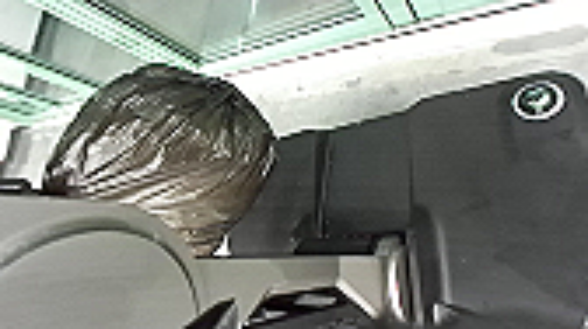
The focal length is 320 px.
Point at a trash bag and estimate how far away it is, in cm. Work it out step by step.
Position in the image: (166, 148)
Edges: (79, 112), (260, 188)
Span in pixels = sqrt((260 - 79)^2 + (188 - 112)^2) = 196 px
Actual span ≈ 22.4 cm
Distance = focal length * actual span / span in pixels = 320 * 22.4 / 196 = 36.6 cm
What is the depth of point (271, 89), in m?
1.142
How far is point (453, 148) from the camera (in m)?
0.462
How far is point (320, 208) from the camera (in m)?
0.583
